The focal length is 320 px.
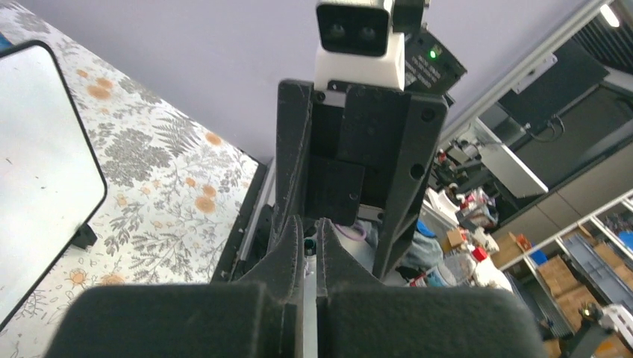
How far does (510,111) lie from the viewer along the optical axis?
0.875 metres

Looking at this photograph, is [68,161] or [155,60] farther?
[155,60]

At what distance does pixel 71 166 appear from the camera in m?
0.378

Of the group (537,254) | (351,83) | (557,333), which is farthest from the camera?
(537,254)

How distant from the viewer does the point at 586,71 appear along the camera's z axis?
0.783 m

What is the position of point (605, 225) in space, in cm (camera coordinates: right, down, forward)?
(299.8, 45.1, 330.8)

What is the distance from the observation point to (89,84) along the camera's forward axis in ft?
2.018

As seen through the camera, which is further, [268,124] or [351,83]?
[268,124]

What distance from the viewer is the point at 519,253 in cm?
385.5

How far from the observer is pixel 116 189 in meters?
0.499

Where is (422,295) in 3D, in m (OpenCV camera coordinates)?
(0.011, 0.012, 0.033)

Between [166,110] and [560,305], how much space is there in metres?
3.851

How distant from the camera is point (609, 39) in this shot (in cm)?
422.2

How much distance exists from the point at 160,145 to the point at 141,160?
69mm

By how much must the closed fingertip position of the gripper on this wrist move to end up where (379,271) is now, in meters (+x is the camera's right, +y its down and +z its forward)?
(0.034, 0.028, 0.018)

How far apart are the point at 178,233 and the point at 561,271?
401.5 cm

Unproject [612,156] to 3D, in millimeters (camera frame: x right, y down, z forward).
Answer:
(3639, -314, 3924)

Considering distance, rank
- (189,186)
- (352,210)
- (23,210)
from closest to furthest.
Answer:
1. (352,210)
2. (23,210)
3. (189,186)

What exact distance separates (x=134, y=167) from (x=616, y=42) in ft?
19.172

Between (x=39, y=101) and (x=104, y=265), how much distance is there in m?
0.209

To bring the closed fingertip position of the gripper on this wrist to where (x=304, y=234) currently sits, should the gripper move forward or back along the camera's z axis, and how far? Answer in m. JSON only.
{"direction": "back", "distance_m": 0.032}

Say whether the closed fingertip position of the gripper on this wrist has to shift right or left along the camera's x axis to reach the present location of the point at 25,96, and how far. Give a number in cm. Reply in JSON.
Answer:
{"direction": "left", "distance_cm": 28.4}

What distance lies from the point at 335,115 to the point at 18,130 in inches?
12.33

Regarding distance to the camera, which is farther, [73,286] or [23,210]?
[73,286]

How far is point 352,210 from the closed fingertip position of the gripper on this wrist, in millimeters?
79

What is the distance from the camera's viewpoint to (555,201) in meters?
4.093

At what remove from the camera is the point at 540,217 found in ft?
13.528
